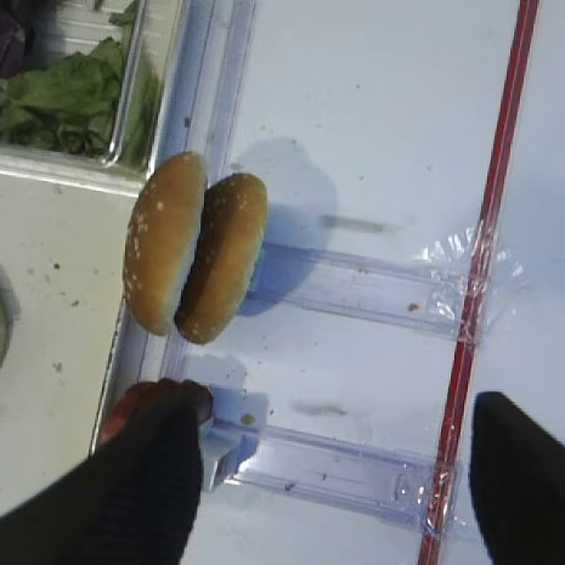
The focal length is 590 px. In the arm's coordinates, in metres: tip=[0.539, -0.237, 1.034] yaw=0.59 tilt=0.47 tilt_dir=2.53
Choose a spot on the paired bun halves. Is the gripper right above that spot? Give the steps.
Paired bun halves: pixel (196, 258)
Going straight down, the gripper lands at: (402, 355)
Error right in the picture: about -0.089 m
Error up in the picture: about 0.049 m
Picture right, in the arm's axes = (cos(yaw), sin(yaw)) = (cos(0.59), sin(0.59)) = (0.831, 0.556)
Picture up, in the arm's axes = (-sin(yaw), cos(yaw)) = (-0.556, 0.831)
Move = error right * picture right + error up * picture up = -0.089 * (0.831, 0.556) + 0.049 * (-0.556, 0.831) = (-0.101, -0.009) m
Goal = tip + move = (0.539, -0.237) + (-0.101, -0.009) = (0.438, -0.246) m
Distance to move = sqrt((-0.101)^2 + (-0.009)^2) = 0.101 m
Lined up (within 0.02 m)? 0.101 >= 0.02, so no
